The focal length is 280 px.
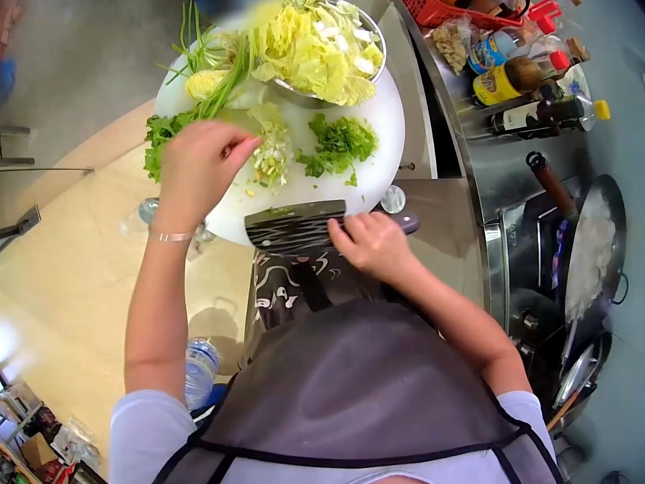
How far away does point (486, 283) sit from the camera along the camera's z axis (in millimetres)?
560

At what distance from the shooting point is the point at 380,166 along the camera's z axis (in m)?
0.44

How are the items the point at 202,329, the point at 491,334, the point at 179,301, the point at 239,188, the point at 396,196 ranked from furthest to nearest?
1. the point at 202,329
2. the point at 396,196
3. the point at 239,188
4. the point at 491,334
5. the point at 179,301

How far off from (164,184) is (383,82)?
37.8 cm

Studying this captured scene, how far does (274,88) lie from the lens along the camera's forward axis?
385mm

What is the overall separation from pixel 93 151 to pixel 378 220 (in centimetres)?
136.7

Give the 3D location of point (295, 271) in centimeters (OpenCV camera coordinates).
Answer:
(-4.8, 5.4, 50.7)

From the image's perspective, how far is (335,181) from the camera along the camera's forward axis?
443 millimetres

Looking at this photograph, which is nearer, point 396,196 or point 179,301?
point 179,301

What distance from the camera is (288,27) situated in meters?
0.27

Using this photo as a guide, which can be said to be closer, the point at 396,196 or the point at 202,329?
the point at 396,196

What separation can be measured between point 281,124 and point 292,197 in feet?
0.38

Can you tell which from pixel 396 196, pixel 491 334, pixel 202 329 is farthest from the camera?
pixel 202 329

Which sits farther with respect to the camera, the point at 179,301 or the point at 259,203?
the point at 259,203

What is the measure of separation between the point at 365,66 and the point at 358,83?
0.04 m

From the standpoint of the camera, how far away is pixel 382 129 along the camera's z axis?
43.1cm

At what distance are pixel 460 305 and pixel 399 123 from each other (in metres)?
0.30

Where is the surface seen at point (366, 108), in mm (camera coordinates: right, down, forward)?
(76, -218, 419)

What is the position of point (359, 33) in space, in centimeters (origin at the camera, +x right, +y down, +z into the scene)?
(6.0, -28.4, 30.4)

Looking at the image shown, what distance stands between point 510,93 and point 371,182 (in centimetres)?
32.8

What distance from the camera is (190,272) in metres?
1.14

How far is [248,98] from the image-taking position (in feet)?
1.15

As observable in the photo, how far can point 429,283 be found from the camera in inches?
13.85
